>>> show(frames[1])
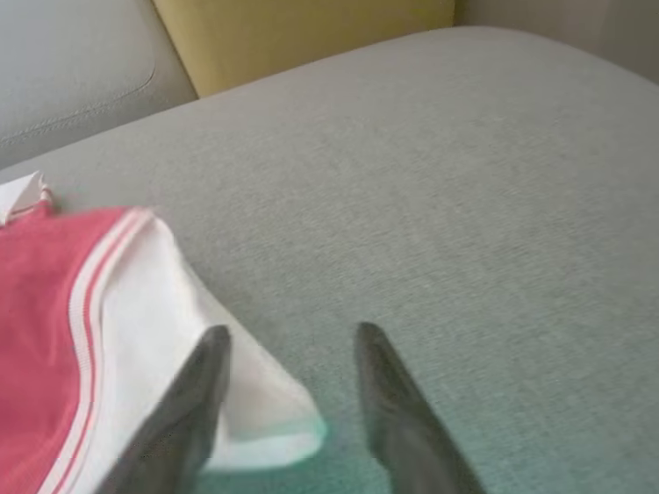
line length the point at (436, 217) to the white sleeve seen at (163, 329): 5 inches
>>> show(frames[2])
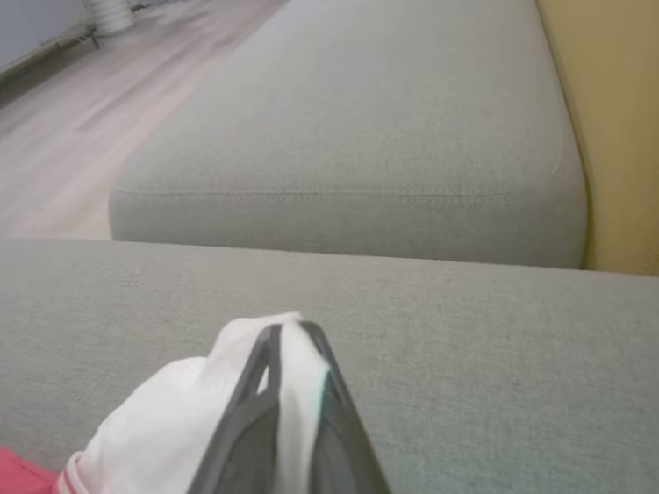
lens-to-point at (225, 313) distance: 11 inches
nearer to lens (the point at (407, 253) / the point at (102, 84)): the point at (407, 253)
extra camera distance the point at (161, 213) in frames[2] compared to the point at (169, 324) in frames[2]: 10 inches
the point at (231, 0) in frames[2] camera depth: 127 inches
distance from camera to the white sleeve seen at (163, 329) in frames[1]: 6 inches
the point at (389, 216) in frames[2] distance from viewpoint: 18 inches
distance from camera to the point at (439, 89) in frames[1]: 12 inches
